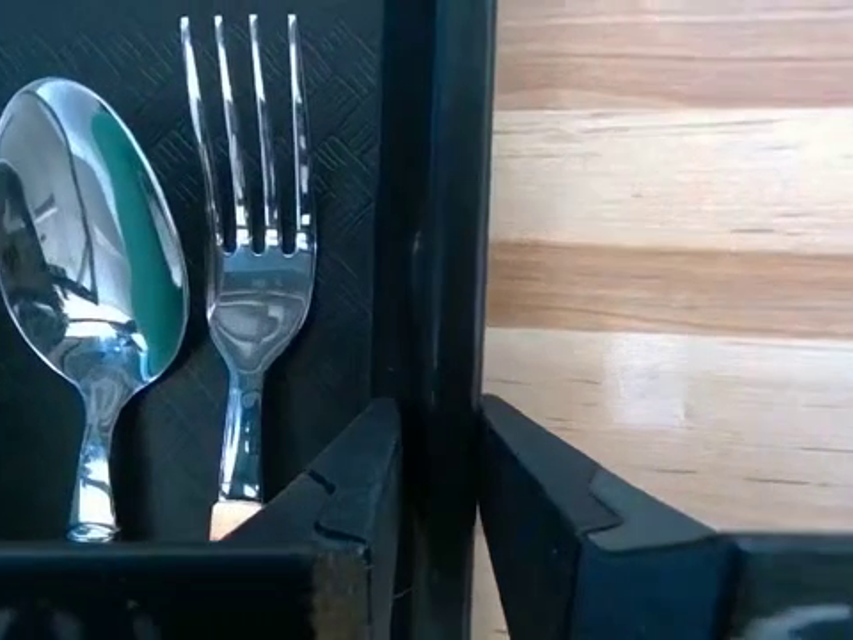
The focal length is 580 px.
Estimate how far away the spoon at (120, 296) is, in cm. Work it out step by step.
True span ≈ 3.4 cm
Endpoints: (17, 325), (185, 279)
Apparent span = √((185 - 17)² + (325 - 279)²) = 174 px
Depth = focal length · true span / apparent span = 580 · 3.4 / 174 = 11.3 cm
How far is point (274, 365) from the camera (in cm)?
11.9
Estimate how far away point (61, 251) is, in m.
0.11
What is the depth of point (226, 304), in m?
0.12
